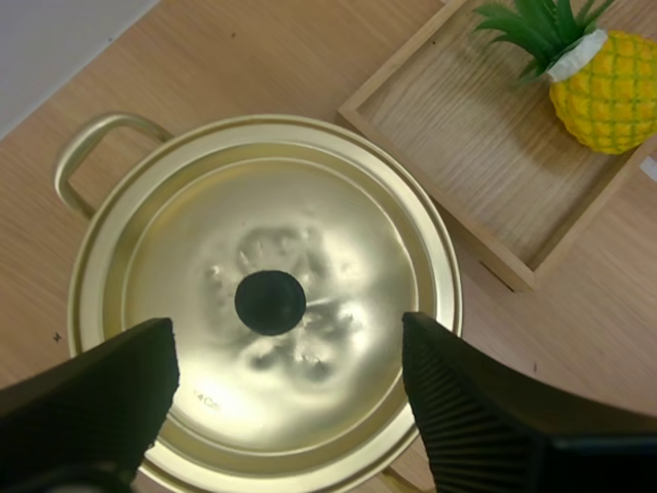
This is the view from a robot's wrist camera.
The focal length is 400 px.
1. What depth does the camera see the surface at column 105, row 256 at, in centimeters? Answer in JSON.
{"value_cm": 17.1}
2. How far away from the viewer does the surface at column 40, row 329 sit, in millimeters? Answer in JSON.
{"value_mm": 237}
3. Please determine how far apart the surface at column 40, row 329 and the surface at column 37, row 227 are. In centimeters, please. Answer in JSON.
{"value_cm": 6.2}
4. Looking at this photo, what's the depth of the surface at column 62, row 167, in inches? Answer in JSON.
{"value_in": 6.4}
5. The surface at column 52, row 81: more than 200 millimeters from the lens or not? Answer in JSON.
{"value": true}
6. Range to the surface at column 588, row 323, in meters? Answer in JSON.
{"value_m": 0.258}
